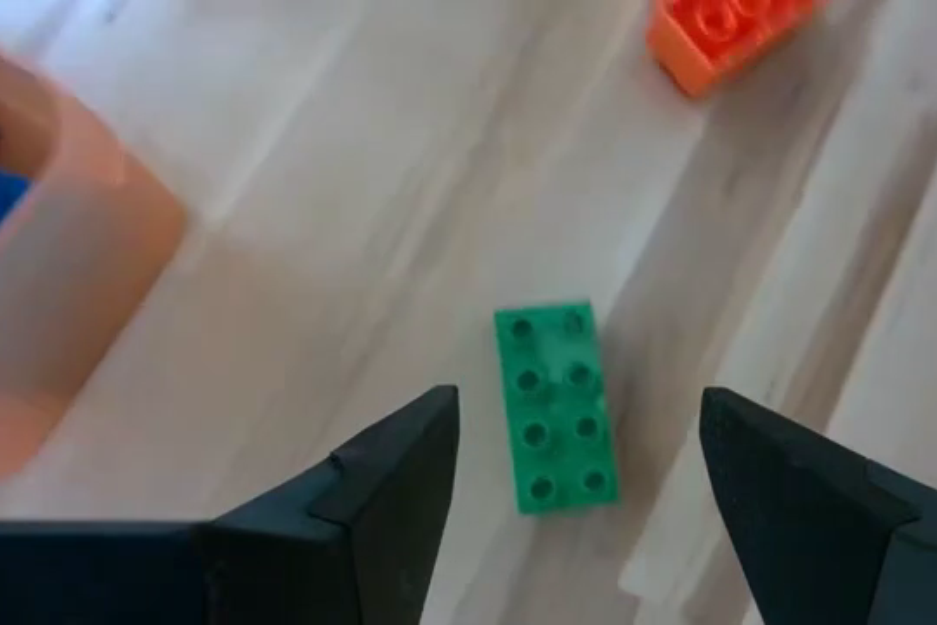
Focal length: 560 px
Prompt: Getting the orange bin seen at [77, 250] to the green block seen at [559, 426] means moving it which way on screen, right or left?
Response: Right.

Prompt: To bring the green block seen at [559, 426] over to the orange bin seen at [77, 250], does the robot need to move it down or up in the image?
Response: Up.

